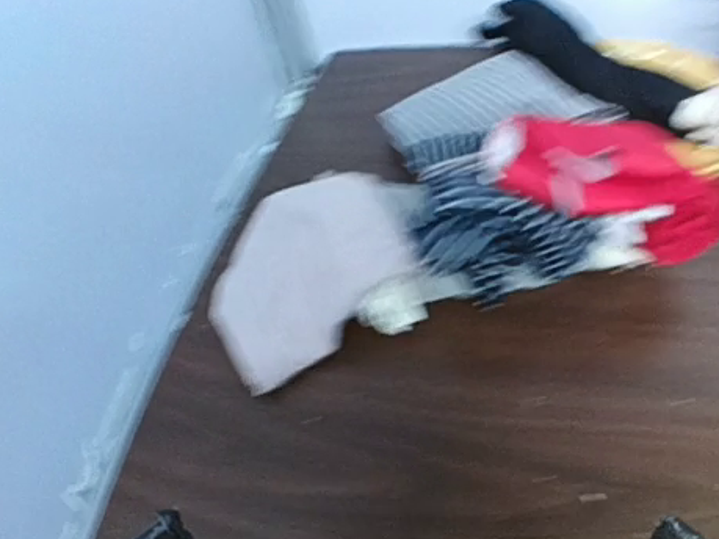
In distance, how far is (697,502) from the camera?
0.652ft

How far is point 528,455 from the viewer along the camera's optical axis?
9.33 inches

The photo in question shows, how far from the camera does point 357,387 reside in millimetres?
281

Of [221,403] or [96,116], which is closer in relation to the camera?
[221,403]

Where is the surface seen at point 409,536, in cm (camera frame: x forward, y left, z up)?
(22.4, -2.2, -12.4)

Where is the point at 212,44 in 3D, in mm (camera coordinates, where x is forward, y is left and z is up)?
(441, 137, 204)

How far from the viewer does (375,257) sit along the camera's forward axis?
0.935ft

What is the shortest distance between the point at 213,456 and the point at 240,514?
3.8cm

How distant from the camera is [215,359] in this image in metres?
0.312

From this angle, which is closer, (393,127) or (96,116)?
(96,116)

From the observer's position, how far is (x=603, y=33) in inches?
17.99

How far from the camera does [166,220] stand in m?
0.404

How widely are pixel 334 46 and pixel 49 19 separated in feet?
1.135

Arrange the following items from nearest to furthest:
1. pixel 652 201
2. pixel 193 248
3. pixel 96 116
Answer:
pixel 652 201, pixel 96 116, pixel 193 248

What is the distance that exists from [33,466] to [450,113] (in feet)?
1.198

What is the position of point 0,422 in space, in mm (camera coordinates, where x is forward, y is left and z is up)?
(250, 210, -85)

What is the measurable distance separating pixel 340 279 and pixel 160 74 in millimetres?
238

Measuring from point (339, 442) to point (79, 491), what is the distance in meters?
0.166

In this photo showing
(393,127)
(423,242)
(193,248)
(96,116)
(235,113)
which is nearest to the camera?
(423,242)

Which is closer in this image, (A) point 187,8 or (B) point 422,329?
(B) point 422,329

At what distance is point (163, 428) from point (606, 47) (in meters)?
0.490

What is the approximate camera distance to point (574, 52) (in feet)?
1.278

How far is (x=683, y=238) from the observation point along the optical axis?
0.237 m
